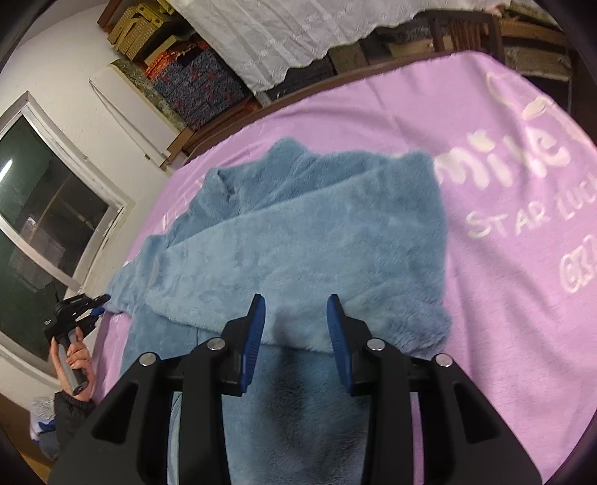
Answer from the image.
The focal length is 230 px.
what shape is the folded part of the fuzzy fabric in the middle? it's roughly a long rectangle that narrows toward the left.
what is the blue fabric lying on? a pink sheet with white lettering
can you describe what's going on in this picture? a fuzzy blue piece of fabric is partly folded on a pink sheet with white lettering, with two dark gripper fingers in front of it. on the left, a hand holds another gripper device at the fabric's edge. behind are a window, a white curtain-like cloth and some stacked fabrics.
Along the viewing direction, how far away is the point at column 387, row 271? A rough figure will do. Approximately 13 cm.
